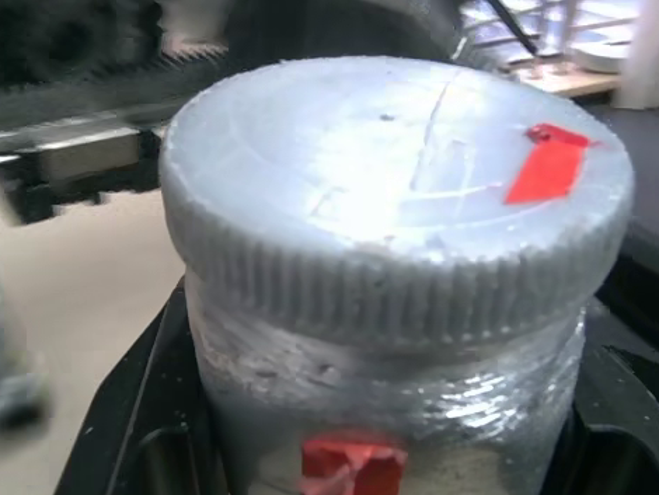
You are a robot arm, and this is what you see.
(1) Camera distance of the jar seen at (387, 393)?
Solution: approx. 5 cm
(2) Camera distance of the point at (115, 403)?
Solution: approx. 6 cm
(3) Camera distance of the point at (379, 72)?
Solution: approx. 7 cm
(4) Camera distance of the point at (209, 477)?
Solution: approx. 6 cm
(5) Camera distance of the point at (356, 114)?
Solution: approx. 6 cm
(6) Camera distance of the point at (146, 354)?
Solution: approx. 7 cm
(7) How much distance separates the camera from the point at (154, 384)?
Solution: approx. 6 cm
